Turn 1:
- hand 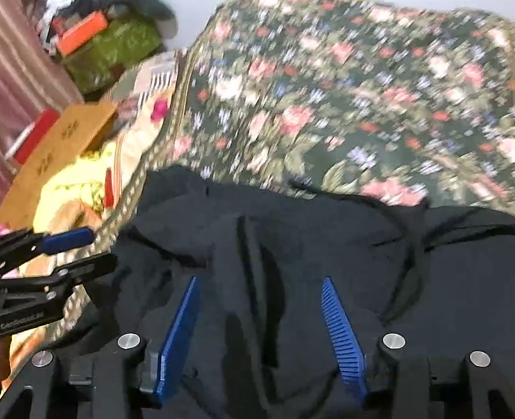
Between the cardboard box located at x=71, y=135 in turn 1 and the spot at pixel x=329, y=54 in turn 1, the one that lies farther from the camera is the cardboard box located at x=71, y=135 in turn 1.
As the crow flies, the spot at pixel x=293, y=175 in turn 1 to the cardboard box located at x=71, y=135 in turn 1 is 764 mm.
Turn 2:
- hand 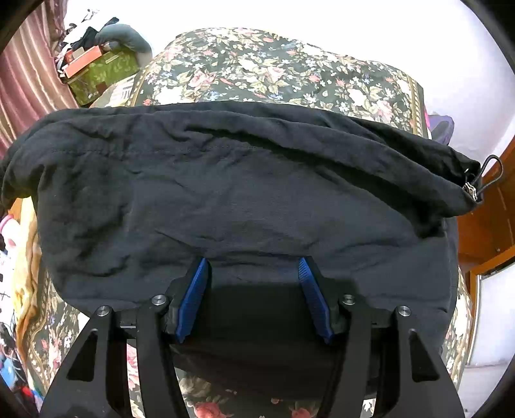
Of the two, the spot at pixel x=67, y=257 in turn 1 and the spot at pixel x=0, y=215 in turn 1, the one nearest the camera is the spot at pixel x=67, y=257 in turn 1.
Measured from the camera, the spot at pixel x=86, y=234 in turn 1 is 245 mm away.
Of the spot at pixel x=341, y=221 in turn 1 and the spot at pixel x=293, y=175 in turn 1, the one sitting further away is the spot at pixel x=293, y=175 in turn 1.
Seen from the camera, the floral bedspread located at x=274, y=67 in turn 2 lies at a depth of 353 mm.
